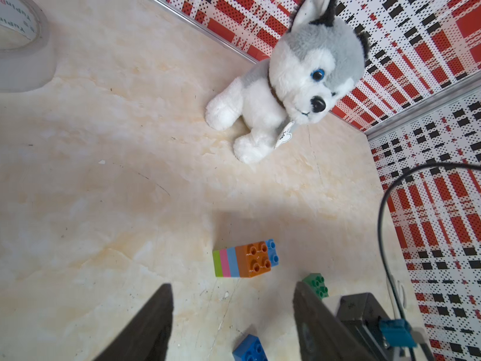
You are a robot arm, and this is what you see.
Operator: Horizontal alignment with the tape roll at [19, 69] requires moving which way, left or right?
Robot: Left.
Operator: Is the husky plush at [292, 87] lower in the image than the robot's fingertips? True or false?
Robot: False.
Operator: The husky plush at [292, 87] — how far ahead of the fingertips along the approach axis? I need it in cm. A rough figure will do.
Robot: About 21 centimeters.
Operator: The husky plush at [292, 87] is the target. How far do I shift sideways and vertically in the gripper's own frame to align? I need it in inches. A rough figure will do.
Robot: Right 3 inches and up 3 inches.
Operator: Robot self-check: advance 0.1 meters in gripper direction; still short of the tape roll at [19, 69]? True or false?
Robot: True.
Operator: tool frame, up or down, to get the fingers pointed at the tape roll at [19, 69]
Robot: Up.
